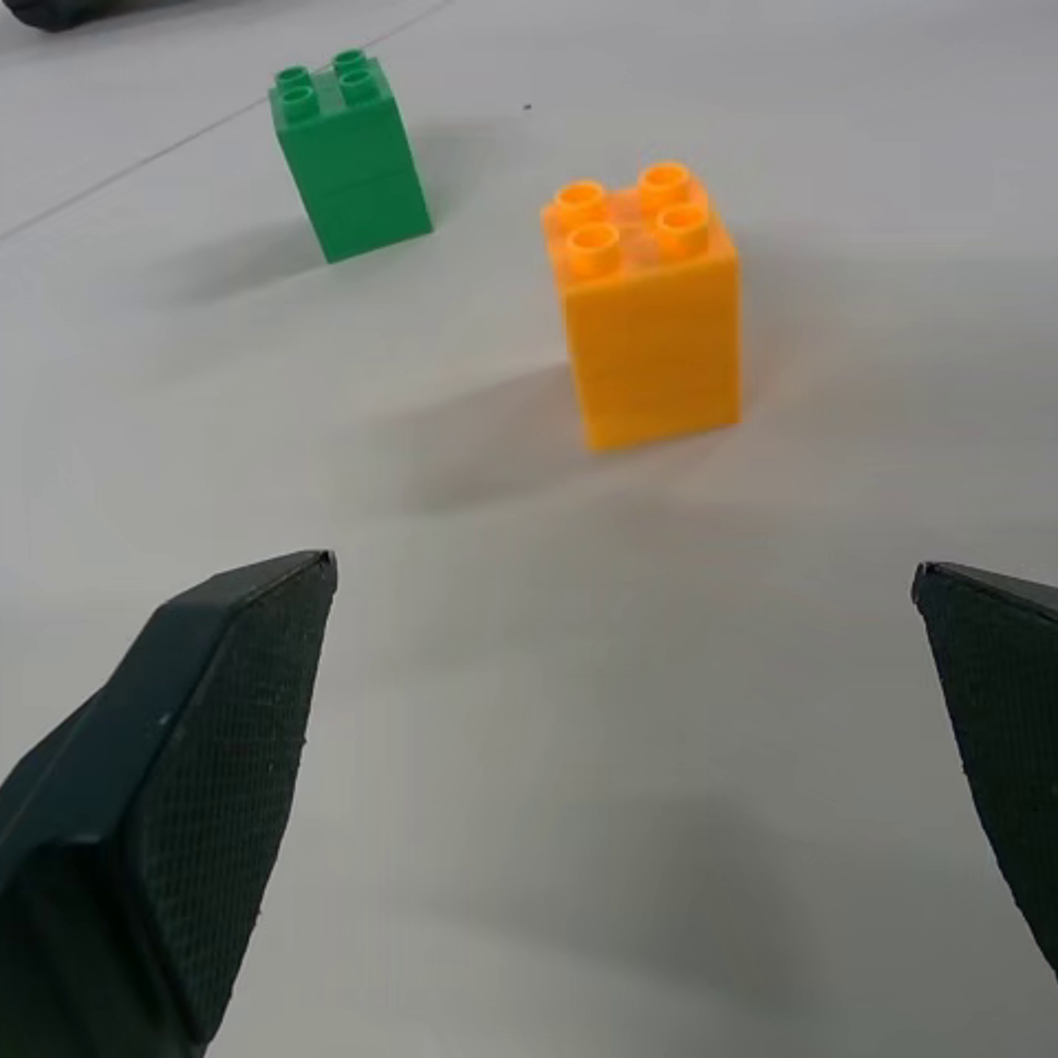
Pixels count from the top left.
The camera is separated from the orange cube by 15.3 centimetres.
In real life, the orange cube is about 4.8 centimetres long.
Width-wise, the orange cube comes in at 3.1 centimetres.
